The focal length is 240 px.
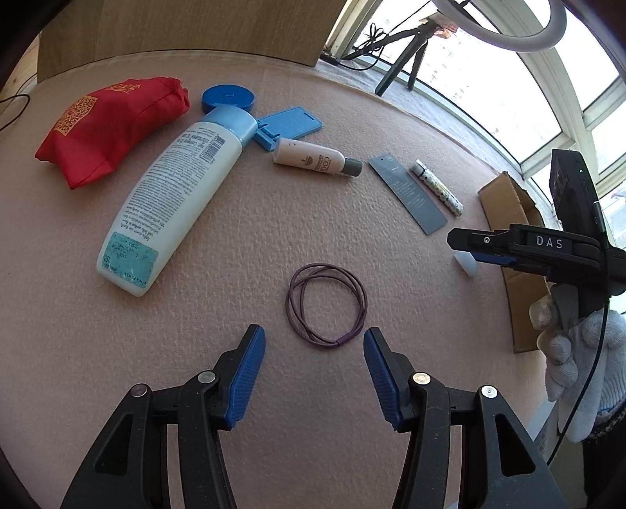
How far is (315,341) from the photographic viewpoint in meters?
0.13

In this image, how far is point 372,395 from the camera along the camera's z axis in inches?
5.30

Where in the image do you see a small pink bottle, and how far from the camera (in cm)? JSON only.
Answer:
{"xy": [313, 158], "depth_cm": 16.8}

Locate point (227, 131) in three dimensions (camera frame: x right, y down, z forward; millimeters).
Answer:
(-57, -89, 132)

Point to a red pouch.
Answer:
(106, 129)

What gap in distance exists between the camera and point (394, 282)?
173 millimetres

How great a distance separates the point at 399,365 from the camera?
0.09 m

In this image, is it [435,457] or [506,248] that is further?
[506,248]

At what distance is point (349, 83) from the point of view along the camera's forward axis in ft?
0.96

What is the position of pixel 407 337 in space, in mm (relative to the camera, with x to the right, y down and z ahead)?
(68, 51, 160)

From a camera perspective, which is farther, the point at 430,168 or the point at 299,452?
the point at 430,168

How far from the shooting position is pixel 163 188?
106 mm

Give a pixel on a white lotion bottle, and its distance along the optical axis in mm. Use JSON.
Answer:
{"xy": [172, 203], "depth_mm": 107}

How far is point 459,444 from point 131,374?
25.3 cm

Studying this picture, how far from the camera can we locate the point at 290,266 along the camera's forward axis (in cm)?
14.7

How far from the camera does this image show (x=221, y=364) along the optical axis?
87mm

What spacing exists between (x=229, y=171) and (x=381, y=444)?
0.707 feet

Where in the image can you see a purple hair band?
(327, 305)

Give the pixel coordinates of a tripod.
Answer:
[407, 55]

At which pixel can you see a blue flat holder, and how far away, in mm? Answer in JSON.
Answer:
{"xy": [289, 127], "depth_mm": 189}

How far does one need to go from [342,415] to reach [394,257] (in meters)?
0.12

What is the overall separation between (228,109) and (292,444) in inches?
8.75

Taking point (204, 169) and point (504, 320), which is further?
point (504, 320)
